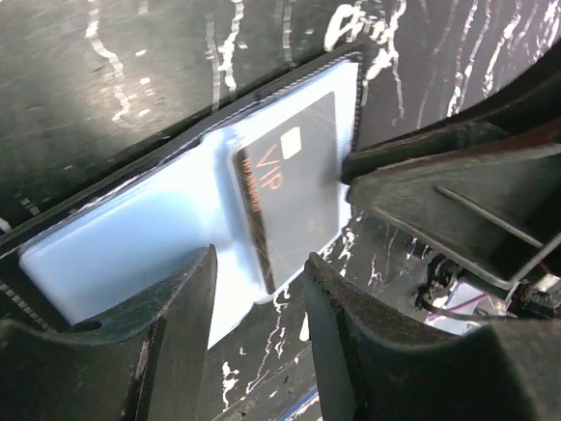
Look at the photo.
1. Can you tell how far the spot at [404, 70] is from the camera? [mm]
204mm
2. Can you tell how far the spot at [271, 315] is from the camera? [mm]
215mm
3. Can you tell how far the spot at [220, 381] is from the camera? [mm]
207mm
